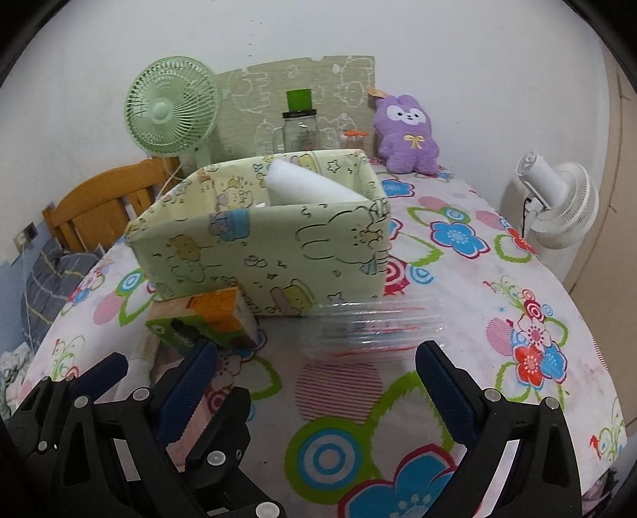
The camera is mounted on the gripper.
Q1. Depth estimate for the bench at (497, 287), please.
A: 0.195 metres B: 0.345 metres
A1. A

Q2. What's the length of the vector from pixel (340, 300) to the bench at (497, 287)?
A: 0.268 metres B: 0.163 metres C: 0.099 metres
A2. B

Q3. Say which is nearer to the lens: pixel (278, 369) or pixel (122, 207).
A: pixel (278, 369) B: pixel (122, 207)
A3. A

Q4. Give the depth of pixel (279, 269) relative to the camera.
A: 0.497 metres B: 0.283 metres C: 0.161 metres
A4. C

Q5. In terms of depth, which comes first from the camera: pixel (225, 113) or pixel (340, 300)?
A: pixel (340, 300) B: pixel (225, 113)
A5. A

